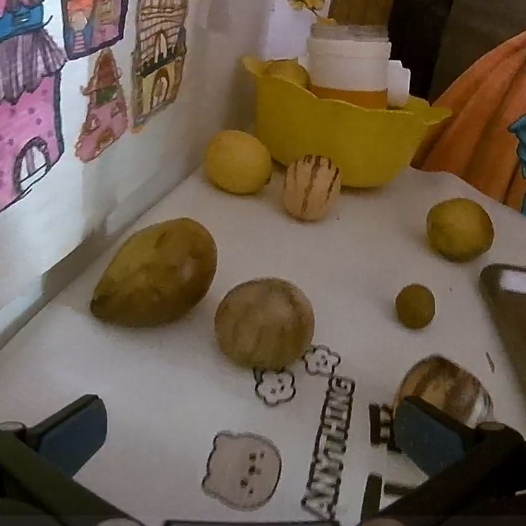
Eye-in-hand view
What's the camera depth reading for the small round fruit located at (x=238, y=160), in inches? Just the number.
14.6
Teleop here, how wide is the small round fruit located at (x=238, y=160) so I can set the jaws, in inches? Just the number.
2.3
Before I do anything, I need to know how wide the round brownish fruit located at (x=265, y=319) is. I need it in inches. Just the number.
2.0
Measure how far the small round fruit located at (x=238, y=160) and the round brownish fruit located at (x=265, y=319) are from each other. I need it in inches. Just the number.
7.8
